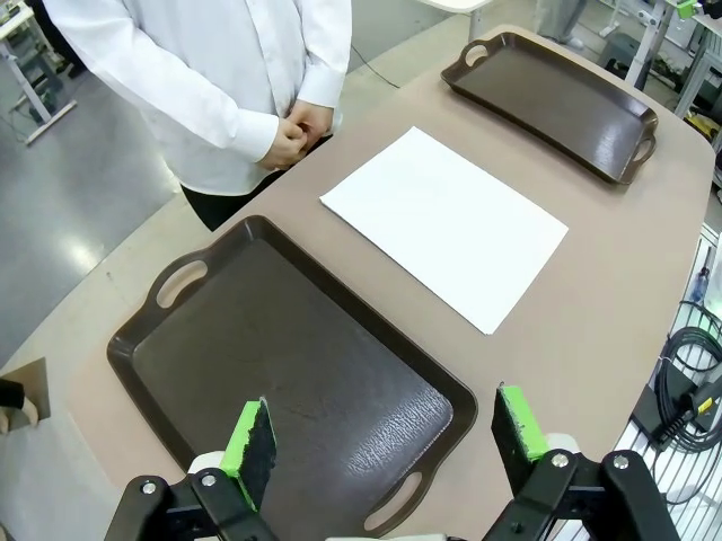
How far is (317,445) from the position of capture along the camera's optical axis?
42.7cm

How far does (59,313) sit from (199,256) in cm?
151.1

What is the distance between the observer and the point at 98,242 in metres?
1.627

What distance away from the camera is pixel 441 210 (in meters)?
0.560

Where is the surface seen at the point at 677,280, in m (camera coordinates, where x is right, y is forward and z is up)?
(0.482, 0.505, 0.016)

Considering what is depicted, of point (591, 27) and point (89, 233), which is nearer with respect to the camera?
point (89, 233)

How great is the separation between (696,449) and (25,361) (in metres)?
2.315

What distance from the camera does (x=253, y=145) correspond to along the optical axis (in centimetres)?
53.1

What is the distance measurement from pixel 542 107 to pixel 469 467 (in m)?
0.627

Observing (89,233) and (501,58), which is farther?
(89,233)

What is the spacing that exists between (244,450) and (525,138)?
67.2 centimetres

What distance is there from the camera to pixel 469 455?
1.378 feet

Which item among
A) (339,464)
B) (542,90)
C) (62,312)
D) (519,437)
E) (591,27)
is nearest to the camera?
(519,437)

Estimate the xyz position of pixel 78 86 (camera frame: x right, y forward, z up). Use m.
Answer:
(-2.306, 2.363, 1.629)

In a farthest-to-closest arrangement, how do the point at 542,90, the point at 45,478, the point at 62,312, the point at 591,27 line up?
1. the point at 591,27
2. the point at 62,312
3. the point at 45,478
4. the point at 542,90

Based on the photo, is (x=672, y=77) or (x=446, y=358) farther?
(x=672, y=77)

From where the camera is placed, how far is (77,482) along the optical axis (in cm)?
116.9

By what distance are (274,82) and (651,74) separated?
3066 millimetres

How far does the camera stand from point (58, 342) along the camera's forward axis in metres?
1.414

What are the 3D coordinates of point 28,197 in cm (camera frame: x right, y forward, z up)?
(-206.2, 181.5, 56.3)

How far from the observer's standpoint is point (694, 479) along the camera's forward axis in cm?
48.4

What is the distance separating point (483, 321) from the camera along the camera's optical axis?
0.487m

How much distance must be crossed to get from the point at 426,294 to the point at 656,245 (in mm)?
393
